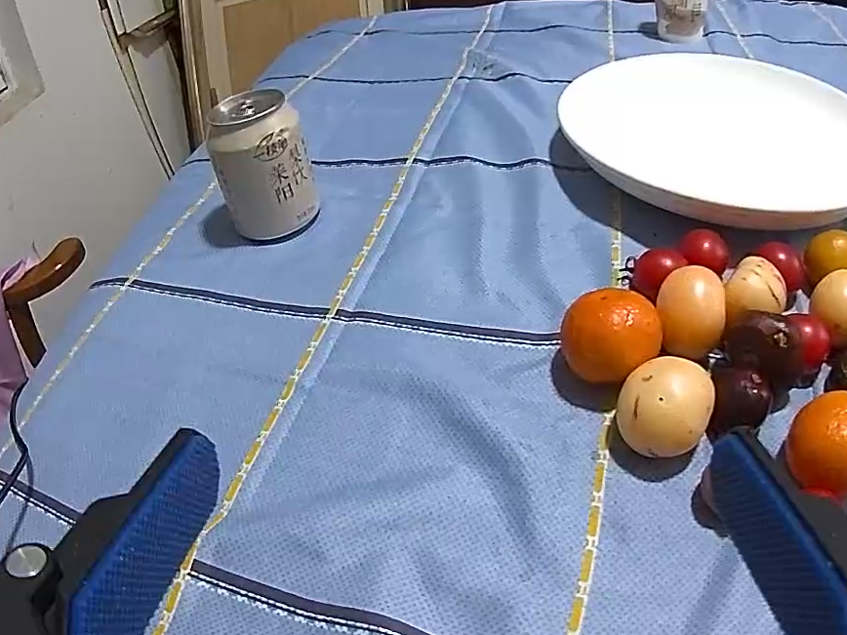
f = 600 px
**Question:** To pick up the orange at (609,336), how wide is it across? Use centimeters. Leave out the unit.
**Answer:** 4.6

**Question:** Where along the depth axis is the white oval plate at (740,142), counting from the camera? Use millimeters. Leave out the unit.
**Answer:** 421

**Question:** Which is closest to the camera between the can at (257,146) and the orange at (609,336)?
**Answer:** orange

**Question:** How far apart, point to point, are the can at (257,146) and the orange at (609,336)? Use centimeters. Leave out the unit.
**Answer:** 24.0

